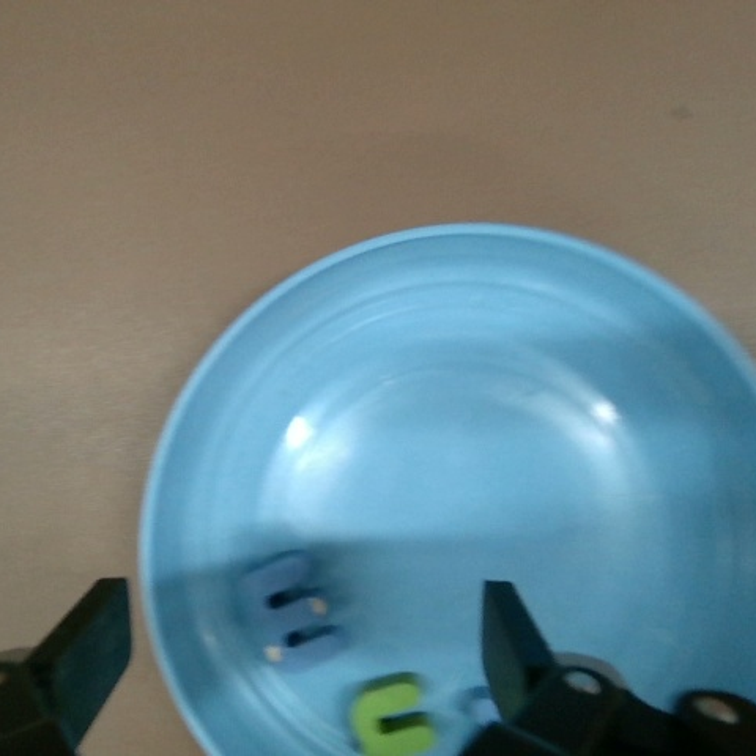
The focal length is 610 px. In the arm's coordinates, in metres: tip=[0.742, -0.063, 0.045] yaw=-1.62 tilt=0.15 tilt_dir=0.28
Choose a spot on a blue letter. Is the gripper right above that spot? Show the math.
Blue letter: at (293, 605)
Going straight down, the gripper lands at: (319, 575)
Offset right in the image ≈ -0.008 m
Offset up in the image ≈ -0.007 m
Image right, in the arm's axes = (cos(yaw), sin(yaw)) = (cos(-1.62), sin(-1.62)) = (-0.049, -0.999)
Image up, in the arm's axes = (-sin(yaw), cos(yaw)) = (0.999, -0.049)
Move = offset right × image right + offset up × image up = -0.008 × (-0.049, -0.999) + (-0.007) × (0.999, -0.049) = (-0.007, 0.008) m
New position = tip + move = (0.742, -0.063) + (-0.007, 0.008) = (0.735, -0.055) m
Distance to move = √((-0.007)² + 0.008²) = 0.011 m
Lined up (within 0.02 m)? 0.011 < 0.02, so yes
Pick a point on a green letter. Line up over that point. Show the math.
Green letter: at (389, 714)
Going straight down, the gripper lands at: (319, 575)
Offset right in the image ≈ 0.022 m
Offset up in the image ≈ -0.043 m
Image right, in the arm's axes = (cos(yaw), sin(yaw)) = (cos(-1.62), sin(-1.62)) = (-0.049, -0.999)
Image up, in the arm's axes = (-sin(yaw), cos(yaw)) = (0.999, -0.049)
Move = offset right × image right + offset up × image up = 0.022 × (-0.049, -0.999) + (-0.043) × (0.999, -0.049) = (-0.044, -0.020) m
New position = tip + move = (0.742, -0.063) + (-0.044, -0.020) = (0.698, -0.083) m
Distance to move = √((-0.044)² + (-0.020)²) = 0.048 m
Lined up before the move (within 0.02 m)? 0.048 ≥ 0.02, so no
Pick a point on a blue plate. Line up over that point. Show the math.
Blue plate: at (496, 474)
Going straight down, the gripper lands at: (319, 575)
Offset right in the image ≈ 0.059 m
Offset up in the image ≈ 0.034 m
Image right, in the arm's axes = (cos(yaw), sin(yaw)) = (cos(-1.62), sin(-1.62)) = (-0.049, -0.999)
Image up, in the arm's axes = (-sin(yaw), cos(yaw)) = (0.999, -0.049)
Move = offset right × image right + offset up × image up = 0.059 × (-0.049, -0.999) + 0.034 × (0.999, -0.049) = (0.031, -0.061) m
New position = tip + move = (0.742, -0.063) + (0.031, -0.061) = (0.773, -0.124) m
Distance to move = √(0.031² + (-0.061)²) = 0.068 m
Lined up before the move (within 0.02 m)? 0.068 ≥ 0.02, so no
